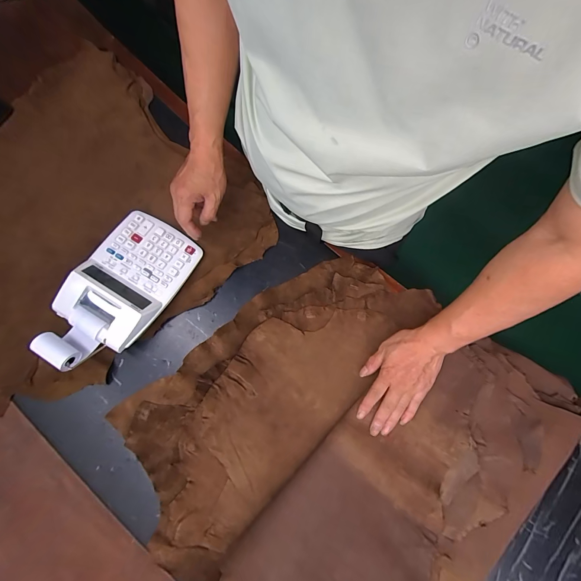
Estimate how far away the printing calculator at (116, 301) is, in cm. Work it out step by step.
Endpoints: (174, 228), (50, 365)
True size: about 31.0 cm
Size in pixels = sqrt((174 - 50)^2 + (365 - 228)^2) = 185 px
Focal length: about 300 px
Depth = focal length * true size / size in pixels = 300 * 31.0 / 185 = 50.3 cm
